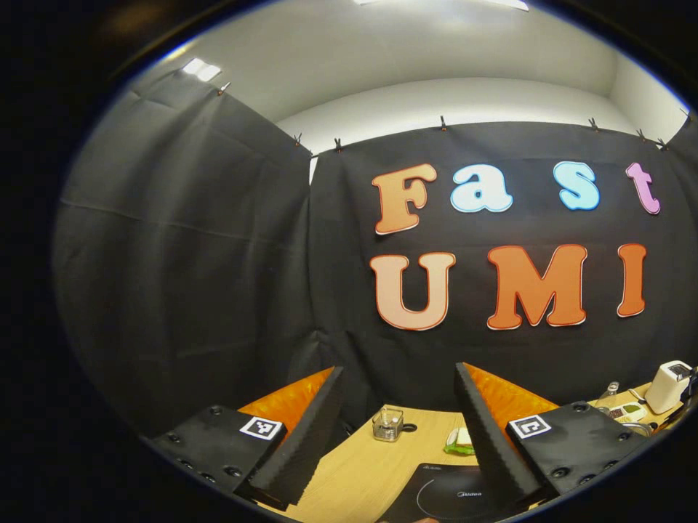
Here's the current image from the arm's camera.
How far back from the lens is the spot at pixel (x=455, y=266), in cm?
63.0
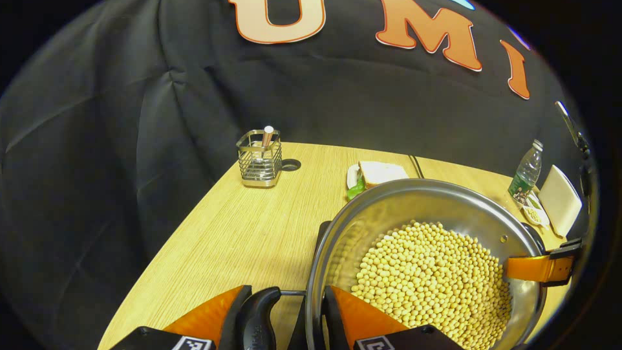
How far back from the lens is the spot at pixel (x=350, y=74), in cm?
46.6
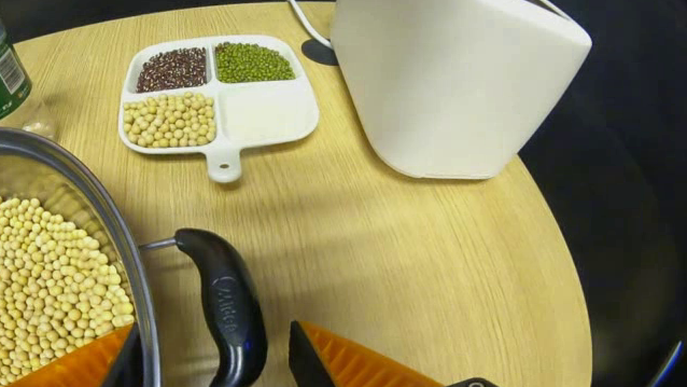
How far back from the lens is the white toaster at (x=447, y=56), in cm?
16.0
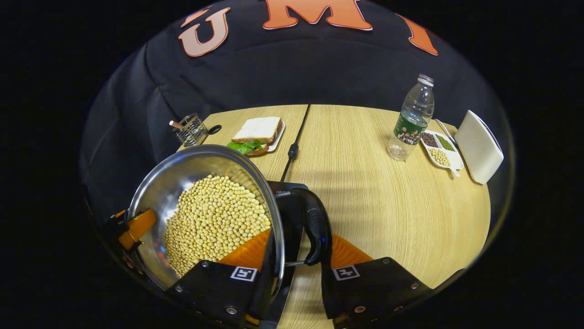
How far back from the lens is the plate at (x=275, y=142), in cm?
30.5
